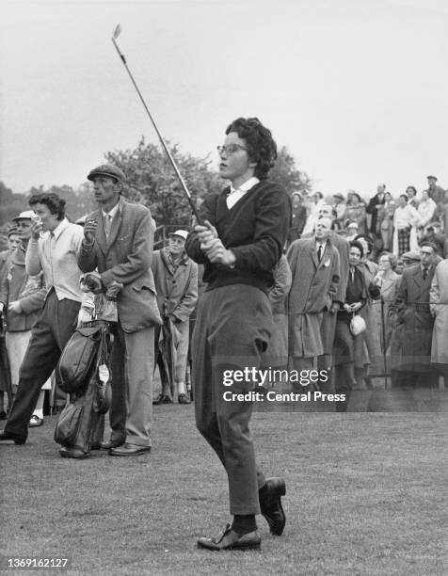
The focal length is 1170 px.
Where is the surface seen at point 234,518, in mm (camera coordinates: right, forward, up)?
(48, 5215, -1028)

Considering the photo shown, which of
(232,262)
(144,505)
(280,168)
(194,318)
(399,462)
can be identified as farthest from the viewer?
(280,168)

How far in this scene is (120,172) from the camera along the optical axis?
836cm

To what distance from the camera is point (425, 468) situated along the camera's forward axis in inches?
292

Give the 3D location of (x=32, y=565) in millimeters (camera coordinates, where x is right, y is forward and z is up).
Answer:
(-782, 4766, -1132)

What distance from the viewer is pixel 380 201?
64.8ft

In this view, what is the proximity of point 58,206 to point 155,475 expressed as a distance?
99.8 inches

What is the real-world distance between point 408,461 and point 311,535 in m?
2.38

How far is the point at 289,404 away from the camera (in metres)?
10.7

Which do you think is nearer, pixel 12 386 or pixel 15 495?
pixel 15 495

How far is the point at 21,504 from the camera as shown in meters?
6.26

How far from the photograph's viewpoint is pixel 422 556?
4.99 m

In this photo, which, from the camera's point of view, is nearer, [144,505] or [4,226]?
[144,505]

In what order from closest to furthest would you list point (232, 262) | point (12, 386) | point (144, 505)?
point (232, 262) → point (144, 505) → point (12, 386)

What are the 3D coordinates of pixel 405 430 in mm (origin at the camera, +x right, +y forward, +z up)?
(1457, 9383, -1146)

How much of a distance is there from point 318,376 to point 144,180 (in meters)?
5.70

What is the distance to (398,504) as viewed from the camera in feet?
20.4

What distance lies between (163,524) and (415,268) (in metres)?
8.17

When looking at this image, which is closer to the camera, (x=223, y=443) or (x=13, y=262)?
(x=223, y=443)

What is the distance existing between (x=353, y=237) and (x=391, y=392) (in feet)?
15.3

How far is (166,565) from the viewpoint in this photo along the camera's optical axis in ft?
16.0

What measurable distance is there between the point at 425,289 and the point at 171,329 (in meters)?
2.96

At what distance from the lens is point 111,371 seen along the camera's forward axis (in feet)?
27.8
